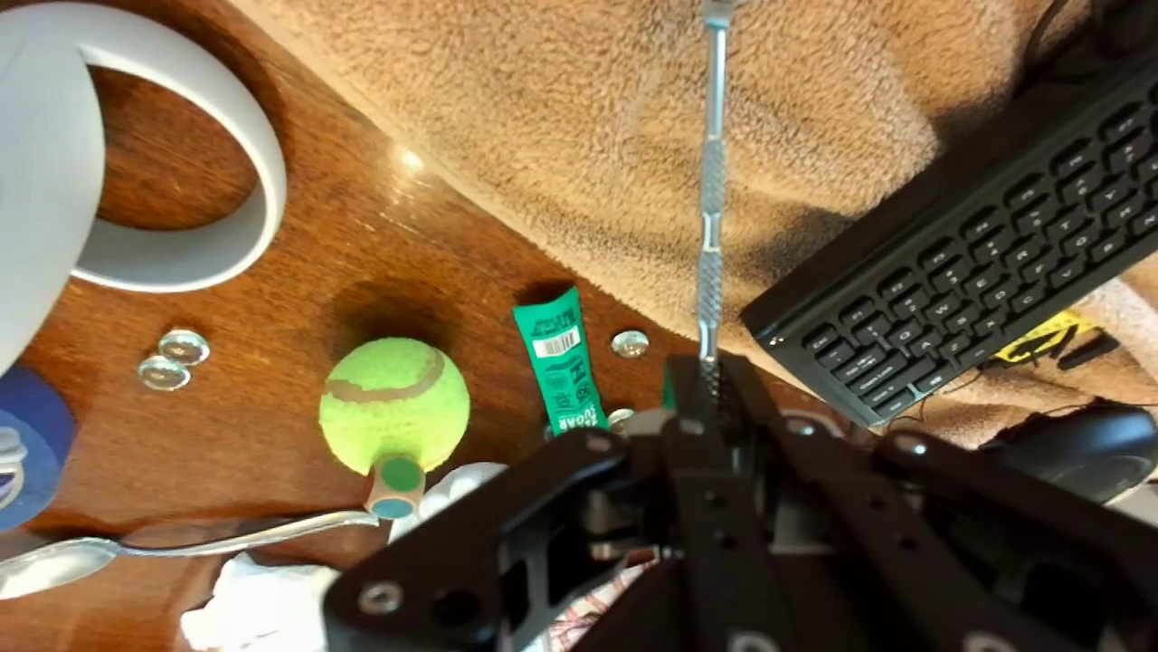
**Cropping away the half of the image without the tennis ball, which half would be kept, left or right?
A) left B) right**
A

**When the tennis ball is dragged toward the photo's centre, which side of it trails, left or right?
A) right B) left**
B

